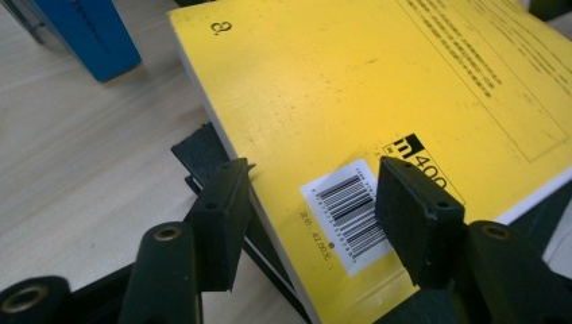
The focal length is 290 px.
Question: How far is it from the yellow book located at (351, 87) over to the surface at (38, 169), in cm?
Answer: 15.6

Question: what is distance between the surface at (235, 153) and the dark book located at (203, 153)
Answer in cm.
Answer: 2.7

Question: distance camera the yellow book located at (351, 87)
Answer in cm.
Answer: 12.6

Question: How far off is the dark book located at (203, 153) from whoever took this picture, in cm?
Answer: 12.3

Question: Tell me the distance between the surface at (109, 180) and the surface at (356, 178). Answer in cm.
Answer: 12.3

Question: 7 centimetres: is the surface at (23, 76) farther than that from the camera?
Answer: yes

